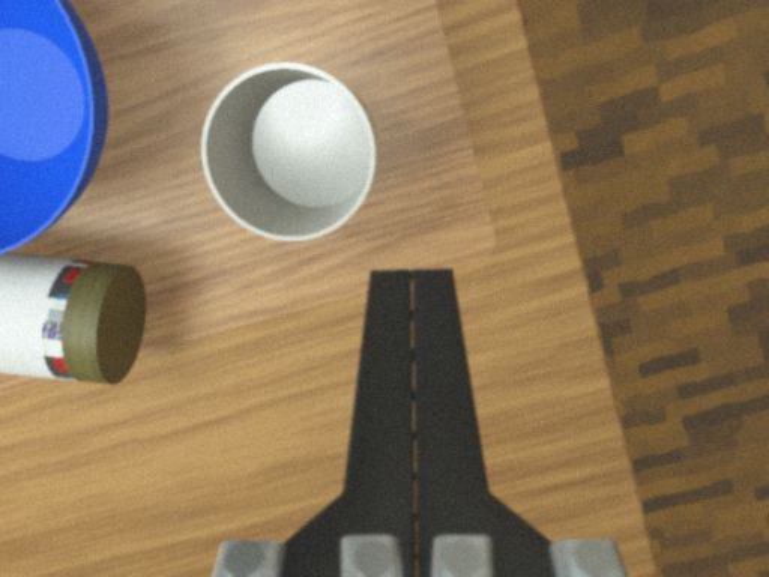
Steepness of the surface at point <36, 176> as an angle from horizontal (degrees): 49 degrees
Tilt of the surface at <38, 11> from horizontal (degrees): 51 degrees
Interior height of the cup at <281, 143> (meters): 0.070 meters
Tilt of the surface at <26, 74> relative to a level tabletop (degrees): 0 degrees
